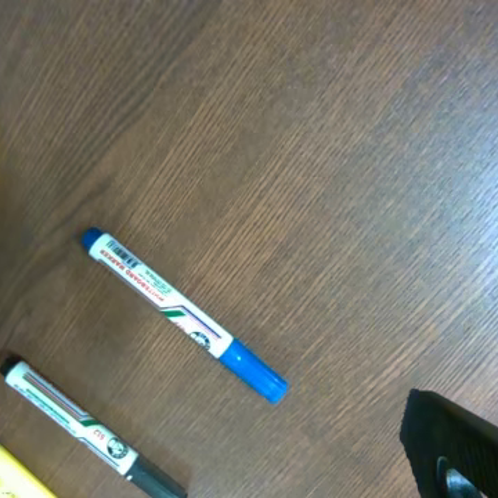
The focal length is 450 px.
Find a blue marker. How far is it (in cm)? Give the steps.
Position in the image: (109, 253)
Opposite edges: (85, 232), (282, 395)
Size in pixels = √((282 − 85)² + (395 − 232)²) = 256 px
True size ≈ 14.1 cm
Depth = focal length × true size / size in pixels = 450 × 14.1 / 256 = 24.8 cm
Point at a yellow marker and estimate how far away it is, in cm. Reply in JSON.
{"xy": [2, 475], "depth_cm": 28.7}
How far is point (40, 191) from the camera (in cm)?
27.1
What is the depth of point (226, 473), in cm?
26.6
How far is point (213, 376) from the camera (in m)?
0.26
